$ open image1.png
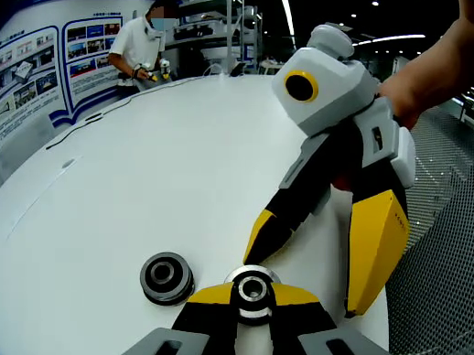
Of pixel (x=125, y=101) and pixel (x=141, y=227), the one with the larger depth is pixel (x=125, y=101).
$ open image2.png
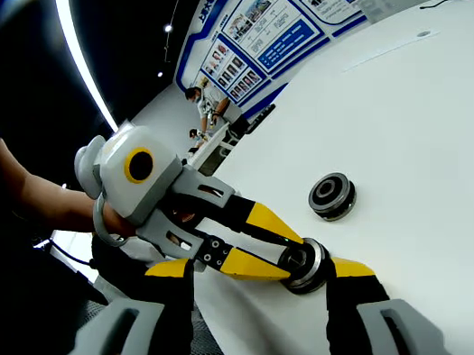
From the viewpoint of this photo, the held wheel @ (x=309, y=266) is 4.6 in away.
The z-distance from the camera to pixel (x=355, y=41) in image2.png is 20.3 in.
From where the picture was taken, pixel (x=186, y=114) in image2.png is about 180.1 in away.
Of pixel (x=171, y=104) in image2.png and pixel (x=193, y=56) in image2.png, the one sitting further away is pixel (x=171, y=104) in image2.png.
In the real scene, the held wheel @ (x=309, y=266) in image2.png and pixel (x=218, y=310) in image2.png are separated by 5.2 in, point to point.
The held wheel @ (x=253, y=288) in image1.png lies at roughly 4.7 in from the camera.
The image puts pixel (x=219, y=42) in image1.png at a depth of 91.3 in.
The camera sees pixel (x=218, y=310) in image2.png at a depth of 7.1 in.
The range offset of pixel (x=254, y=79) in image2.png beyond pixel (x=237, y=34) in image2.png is 23.3 in.
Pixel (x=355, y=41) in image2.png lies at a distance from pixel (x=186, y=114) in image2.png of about 178.9 in.
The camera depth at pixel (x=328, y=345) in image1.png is 1.7 in.
